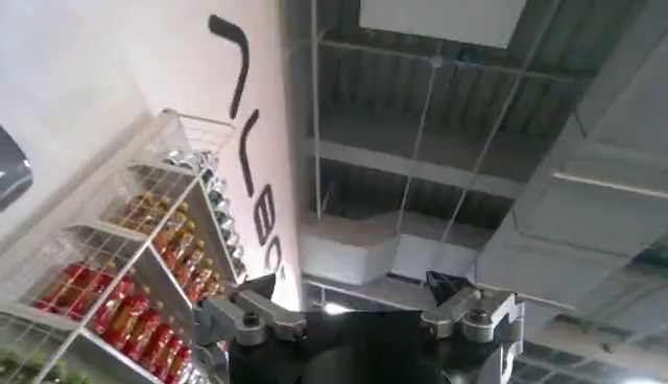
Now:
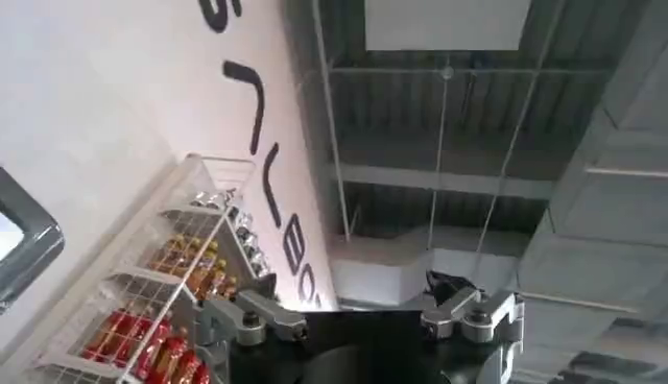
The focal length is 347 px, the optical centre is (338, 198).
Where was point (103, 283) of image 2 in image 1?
[62, 233]
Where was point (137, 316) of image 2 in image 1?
[97, 270]
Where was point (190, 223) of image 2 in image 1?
[161, 181]
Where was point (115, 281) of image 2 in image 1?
[75, 232]
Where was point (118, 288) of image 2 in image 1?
[78, 240]
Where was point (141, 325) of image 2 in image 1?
[101, 279]
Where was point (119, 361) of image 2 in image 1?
[75, 314]
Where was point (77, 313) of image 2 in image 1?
[31, 261]
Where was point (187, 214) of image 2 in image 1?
[158, 171]
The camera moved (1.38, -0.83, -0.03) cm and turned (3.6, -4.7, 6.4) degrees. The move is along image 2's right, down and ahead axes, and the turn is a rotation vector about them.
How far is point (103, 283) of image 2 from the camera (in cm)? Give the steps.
Match in image 1: (62, 233)
Lens distortion: small
Corrected for the turn = (62, 233) rotated by (-3.6, 4.7, -6.4) degrees = (109, 280)
Disparity in x = 109 - 103 = 6 px, too small to triangulate
Depth by eye ≈ 81.0 cm
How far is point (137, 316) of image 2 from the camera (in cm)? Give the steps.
Match in image 1: (97, 270)
Lens distortion: small
Corrected for the turn = (97, 270) rotated by (-3.6, 4.7, -6.4) degrees = (144, 313)
Disparity in x = 144 - 137 = 7 px, too small to triangulate
Depth by eye ≈ 81.0 cm
